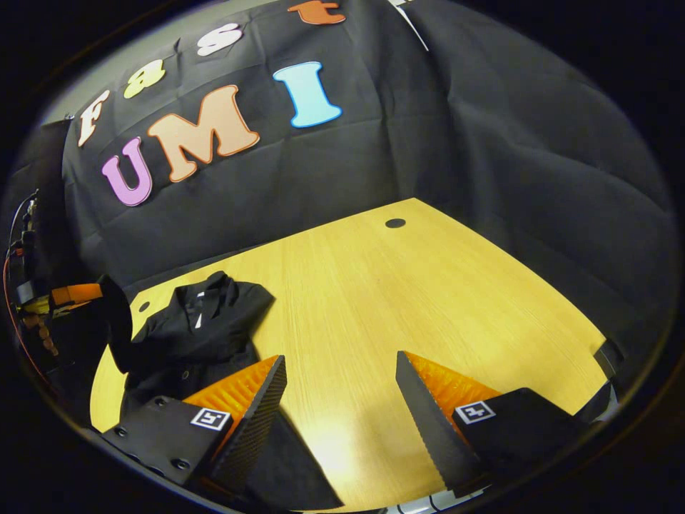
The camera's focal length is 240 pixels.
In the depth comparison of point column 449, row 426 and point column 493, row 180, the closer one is point column 449, row 426.
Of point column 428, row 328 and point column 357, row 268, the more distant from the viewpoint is point column 357, row 268.
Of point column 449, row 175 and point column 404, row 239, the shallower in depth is point column 404, row 239.
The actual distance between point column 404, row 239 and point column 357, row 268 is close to 5.6 inches.
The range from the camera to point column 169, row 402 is 2.3 inches.
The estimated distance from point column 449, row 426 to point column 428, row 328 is 9.9 inches.
